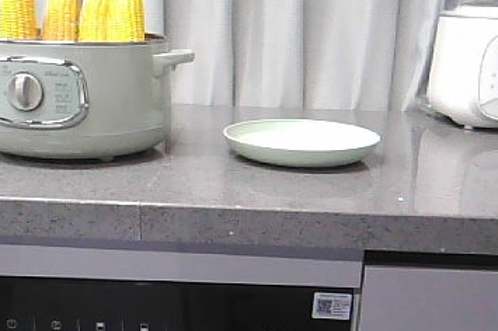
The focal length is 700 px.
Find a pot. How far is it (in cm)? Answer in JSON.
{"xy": [45, 100], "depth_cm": 75.5}
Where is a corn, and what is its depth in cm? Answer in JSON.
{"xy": [17, 20], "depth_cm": 85.6}
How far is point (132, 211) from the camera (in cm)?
68.7
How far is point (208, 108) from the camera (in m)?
1.25
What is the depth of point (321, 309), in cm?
73.8
